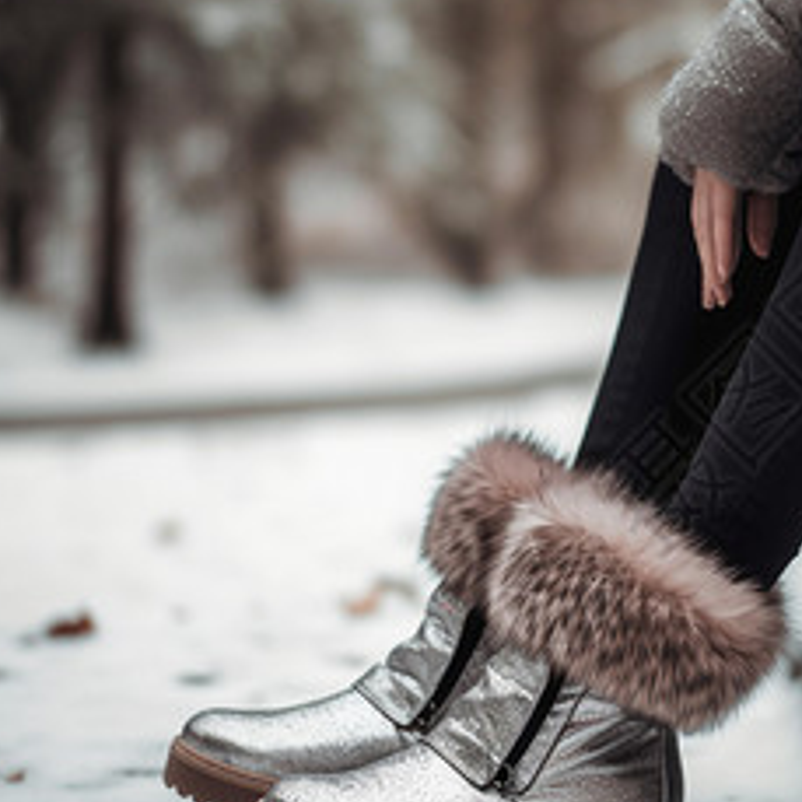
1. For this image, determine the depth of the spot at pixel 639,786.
142 cm
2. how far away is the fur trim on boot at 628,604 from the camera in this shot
135 cm
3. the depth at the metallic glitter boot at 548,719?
140 cm
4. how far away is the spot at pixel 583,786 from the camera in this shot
141 cm
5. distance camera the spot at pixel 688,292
153 cm
